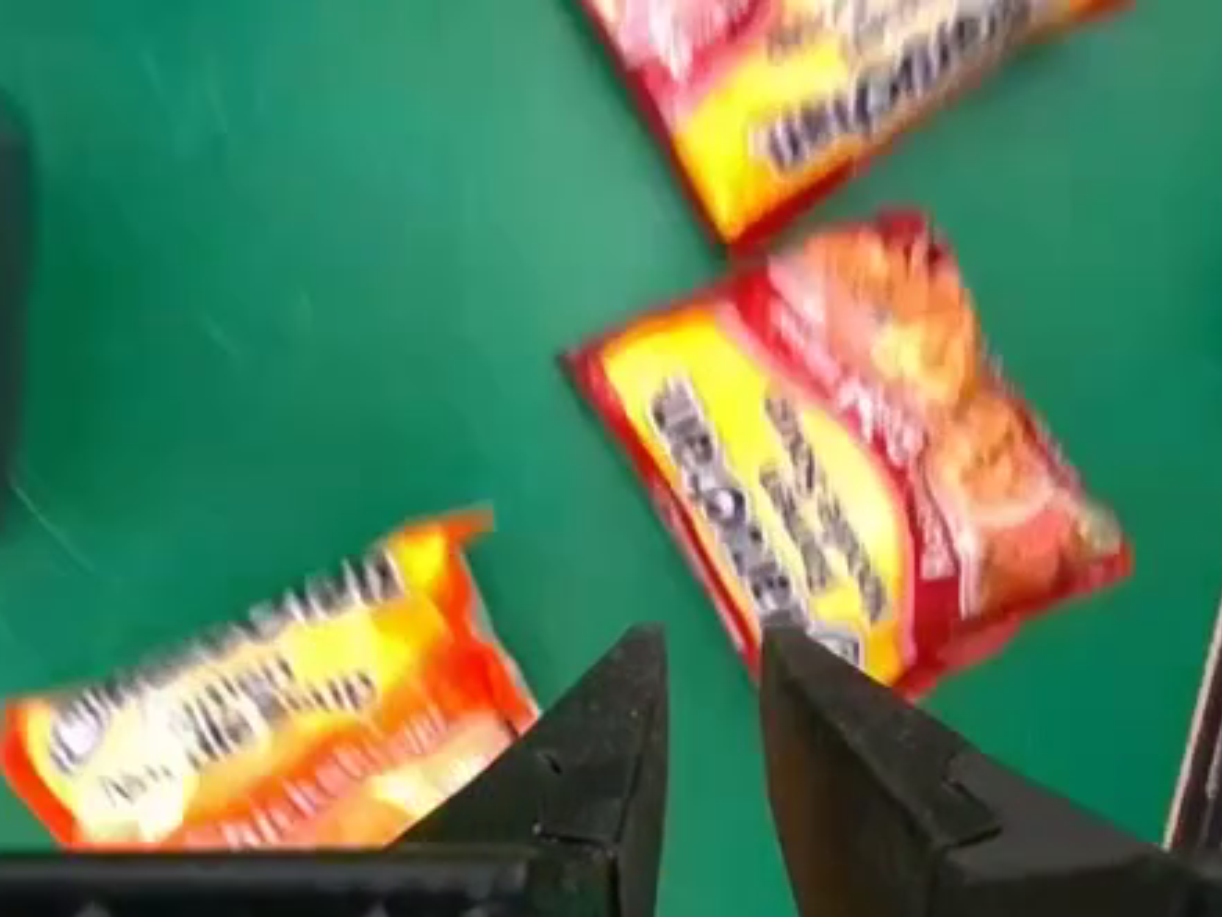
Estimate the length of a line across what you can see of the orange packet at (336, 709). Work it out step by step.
Actual size ≈ 11.6 cm
Endpoints: (51, 836), (497, 638)
Size in pixels = √((497 - 51)² + (836 - 638)²) = 488 px
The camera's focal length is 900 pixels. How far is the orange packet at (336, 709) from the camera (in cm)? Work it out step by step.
Depth = focal length · actual size / size in pixels = 900 · 11.6 / 488 = 21.4 cm
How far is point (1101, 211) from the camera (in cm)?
27.9
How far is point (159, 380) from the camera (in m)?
0.239
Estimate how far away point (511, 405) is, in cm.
25.5
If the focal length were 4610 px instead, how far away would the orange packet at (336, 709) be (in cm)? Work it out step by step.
Depth = focal length · actual size / size in pixels = 4610 · 11.6 / 488 = 109.6 cm
